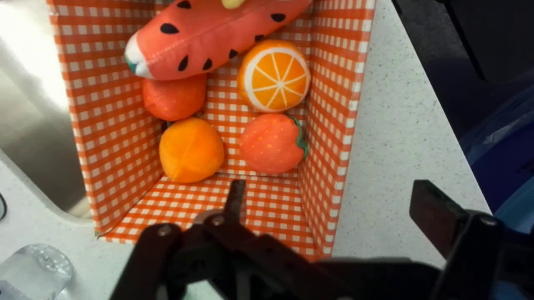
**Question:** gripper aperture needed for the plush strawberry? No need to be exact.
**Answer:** around 0.05 m

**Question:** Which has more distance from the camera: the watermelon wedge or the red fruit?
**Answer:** the red fruit

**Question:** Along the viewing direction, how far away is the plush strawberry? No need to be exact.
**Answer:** around 0.24 m

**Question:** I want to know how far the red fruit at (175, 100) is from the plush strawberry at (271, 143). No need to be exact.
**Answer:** around 0.08 m

